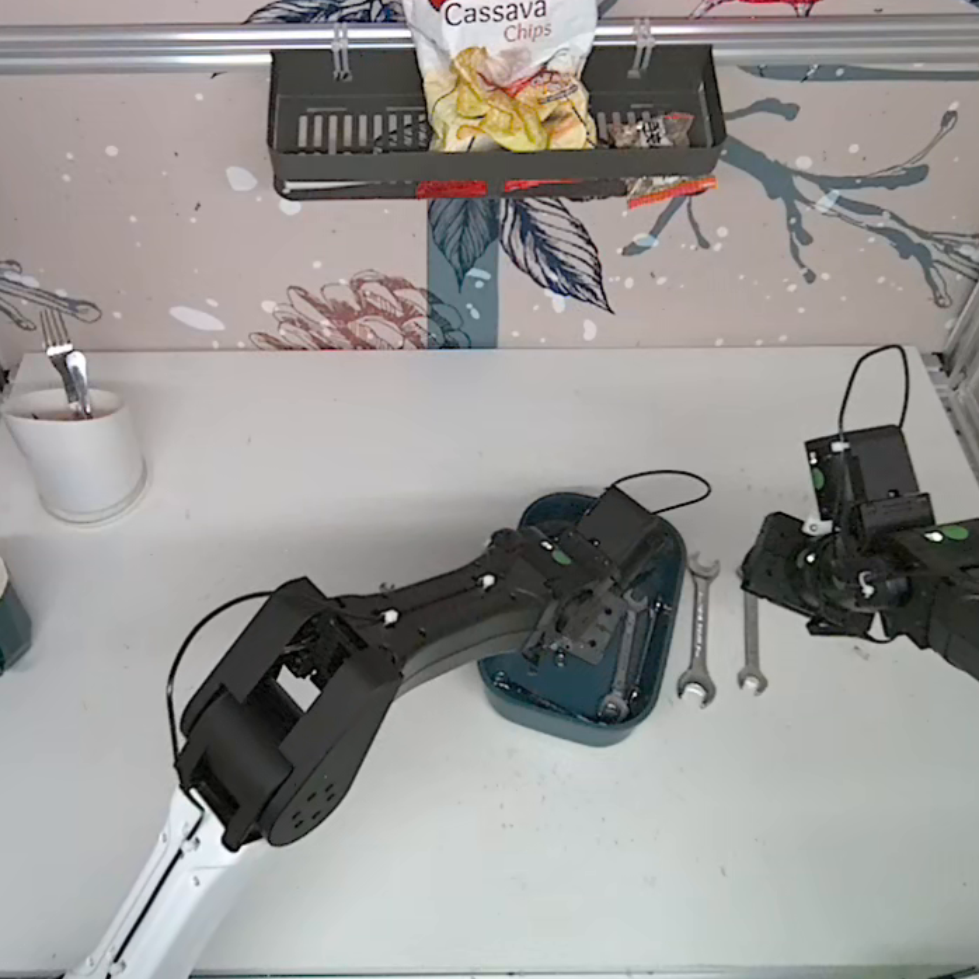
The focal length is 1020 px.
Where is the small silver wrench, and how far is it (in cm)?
(751, 673), 97.2 cm
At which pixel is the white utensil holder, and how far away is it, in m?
(87, 470), 1.029 m
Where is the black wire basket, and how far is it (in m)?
(344, 122), 0.961 m
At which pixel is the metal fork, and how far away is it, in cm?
(69, 359), 107.7 cm
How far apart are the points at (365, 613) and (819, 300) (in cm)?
85.4
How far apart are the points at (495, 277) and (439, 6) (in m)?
0.41
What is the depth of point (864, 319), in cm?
123.4
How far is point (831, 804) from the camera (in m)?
0.89
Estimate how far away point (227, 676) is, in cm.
59.3
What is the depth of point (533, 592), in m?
0.70
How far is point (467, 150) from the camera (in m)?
0.88
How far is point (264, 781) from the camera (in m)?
0.56
